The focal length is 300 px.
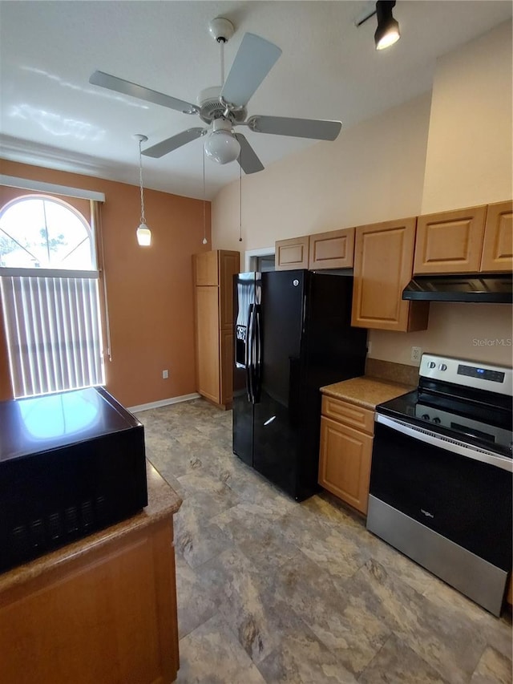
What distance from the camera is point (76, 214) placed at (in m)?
3.40

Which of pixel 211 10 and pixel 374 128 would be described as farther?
pixel 374 128

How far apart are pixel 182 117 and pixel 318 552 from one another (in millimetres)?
3285

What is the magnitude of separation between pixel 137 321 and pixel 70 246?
1.10m

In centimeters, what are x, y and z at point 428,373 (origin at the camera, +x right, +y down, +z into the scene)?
(117, 21, 205)

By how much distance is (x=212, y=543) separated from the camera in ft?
6.53

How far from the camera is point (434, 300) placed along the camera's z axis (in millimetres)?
1735

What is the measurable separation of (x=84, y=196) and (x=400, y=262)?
3.29 meters

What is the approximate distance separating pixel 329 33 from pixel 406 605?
308 cm

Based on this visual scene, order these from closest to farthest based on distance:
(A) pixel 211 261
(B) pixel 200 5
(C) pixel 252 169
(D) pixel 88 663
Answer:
(D) pixel 88 663
(B) pixel 200 5
(C) pixel 252 169
(A) pixel 211 261

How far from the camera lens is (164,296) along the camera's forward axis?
4102mm

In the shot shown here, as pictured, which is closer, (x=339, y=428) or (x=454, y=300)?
(x=454, y=300)

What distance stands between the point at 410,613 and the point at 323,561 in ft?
1.60

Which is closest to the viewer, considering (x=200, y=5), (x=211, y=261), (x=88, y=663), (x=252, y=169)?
(x=88, y=663)

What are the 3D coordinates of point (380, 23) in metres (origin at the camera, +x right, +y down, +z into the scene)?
(0.55, -1.42, 1.35)

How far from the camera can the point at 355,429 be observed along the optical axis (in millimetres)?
2104

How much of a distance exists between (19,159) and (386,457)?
414cm

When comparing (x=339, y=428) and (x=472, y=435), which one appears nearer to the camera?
(x=472, y=435)

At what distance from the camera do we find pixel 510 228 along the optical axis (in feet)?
5.02

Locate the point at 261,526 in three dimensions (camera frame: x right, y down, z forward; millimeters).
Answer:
(37, 1302, 2131)

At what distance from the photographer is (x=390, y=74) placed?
1.92 m

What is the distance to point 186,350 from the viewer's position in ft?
14.4

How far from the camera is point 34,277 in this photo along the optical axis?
314 cm
